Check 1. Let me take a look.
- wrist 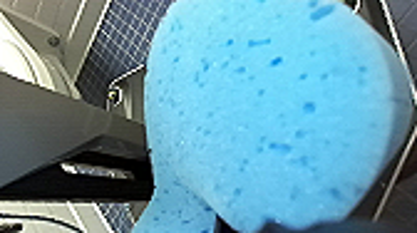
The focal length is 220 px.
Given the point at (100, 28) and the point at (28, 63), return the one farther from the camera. the point at (100, 28)
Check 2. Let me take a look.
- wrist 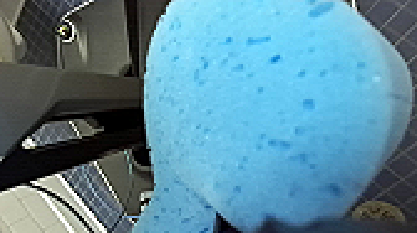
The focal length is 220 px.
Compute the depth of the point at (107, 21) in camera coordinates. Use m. approx. 0.498 m
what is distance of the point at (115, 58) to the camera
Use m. approx. 0.489 m
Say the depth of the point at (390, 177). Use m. approx. 0.579 m
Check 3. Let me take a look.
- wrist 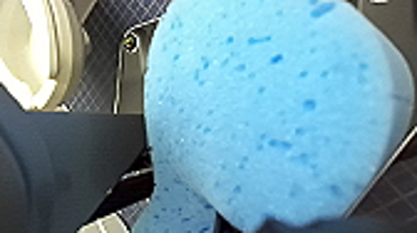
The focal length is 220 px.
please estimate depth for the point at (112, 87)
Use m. approx. 0.951 m
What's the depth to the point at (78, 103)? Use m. approx. 1.064 m
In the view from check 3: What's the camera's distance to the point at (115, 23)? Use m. approx. 1.017 m
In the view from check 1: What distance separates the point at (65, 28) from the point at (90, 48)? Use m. approx. 0.142 m
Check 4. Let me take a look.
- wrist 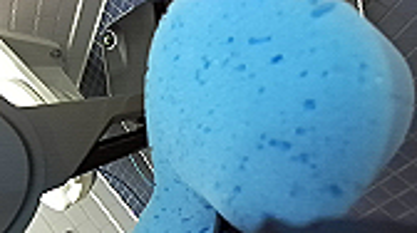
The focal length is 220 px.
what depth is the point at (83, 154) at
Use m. approx. 0.204 m
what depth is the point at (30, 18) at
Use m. approx. 0.818 m
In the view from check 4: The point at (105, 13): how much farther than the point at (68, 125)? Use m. approx. 0.775 m
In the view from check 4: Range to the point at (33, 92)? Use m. approx. 0.708 m
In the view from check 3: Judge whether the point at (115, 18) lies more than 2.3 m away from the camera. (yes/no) no
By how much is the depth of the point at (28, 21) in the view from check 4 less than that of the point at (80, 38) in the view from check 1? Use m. 0.256 m
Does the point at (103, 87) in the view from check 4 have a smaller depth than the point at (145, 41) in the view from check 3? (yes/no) no
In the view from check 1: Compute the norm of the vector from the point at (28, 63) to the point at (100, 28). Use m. approx. 0.549 m
